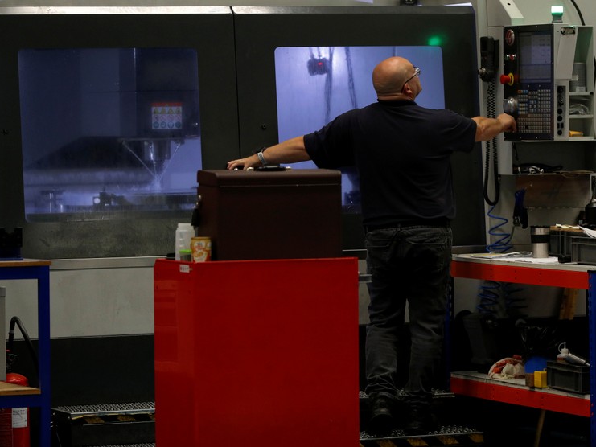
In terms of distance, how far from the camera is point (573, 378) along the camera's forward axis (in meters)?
8.50

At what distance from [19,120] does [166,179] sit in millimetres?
840

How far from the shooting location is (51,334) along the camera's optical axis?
9330 mm

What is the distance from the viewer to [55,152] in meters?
9.56

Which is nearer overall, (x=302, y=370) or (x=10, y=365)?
(x=302, y=370)

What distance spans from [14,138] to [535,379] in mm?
2876

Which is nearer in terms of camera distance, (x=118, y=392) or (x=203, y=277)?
(x=203, y=277)

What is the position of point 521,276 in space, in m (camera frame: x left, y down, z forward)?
(-1.04, 0.25, 8.71)

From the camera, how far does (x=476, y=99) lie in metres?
10.2

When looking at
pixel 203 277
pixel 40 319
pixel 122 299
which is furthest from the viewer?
pixel 122 299

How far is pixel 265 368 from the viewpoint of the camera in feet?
20.5

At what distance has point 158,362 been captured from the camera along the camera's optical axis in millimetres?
6959

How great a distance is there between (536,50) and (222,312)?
3.95 metres

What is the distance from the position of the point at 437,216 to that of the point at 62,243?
2.18 metres

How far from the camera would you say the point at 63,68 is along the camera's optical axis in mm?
9588

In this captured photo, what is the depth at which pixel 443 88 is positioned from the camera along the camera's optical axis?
10.2 m

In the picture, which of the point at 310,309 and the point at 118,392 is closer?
the point at 310,309

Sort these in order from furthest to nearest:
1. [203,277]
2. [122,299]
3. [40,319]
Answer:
1. [122,299]
2. [40,319]
3. [203,277]

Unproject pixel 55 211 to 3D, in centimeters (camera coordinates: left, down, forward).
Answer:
(124, -6, 954)

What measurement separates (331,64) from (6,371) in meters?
2.96

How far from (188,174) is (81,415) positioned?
1.58m

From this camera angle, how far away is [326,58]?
1006 cm

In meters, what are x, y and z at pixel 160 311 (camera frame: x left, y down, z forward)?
(0.50, 0.32, 6.82)
